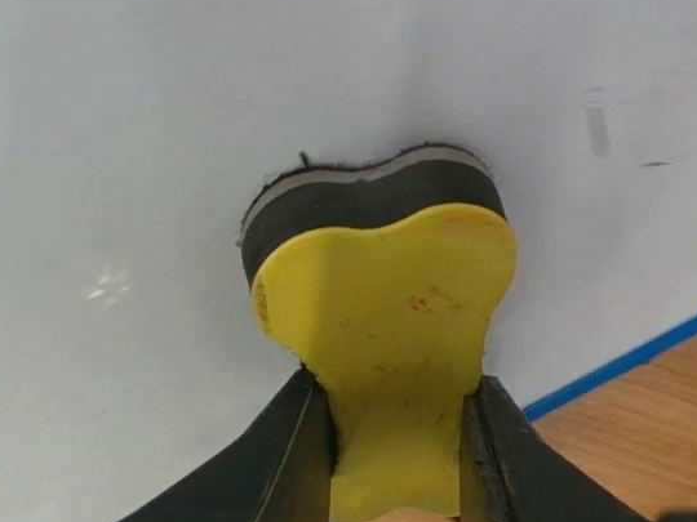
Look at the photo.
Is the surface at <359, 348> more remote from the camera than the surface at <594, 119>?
No.
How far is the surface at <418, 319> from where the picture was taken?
4.8 inches or so.
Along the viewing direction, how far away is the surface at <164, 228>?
Maybe 8.1 inches.
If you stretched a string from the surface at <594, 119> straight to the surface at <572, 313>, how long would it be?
It comes to 1.9 inches.
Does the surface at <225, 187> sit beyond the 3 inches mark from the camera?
Yes.
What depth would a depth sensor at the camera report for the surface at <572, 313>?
It's roughly 8.0 inches from the lens.
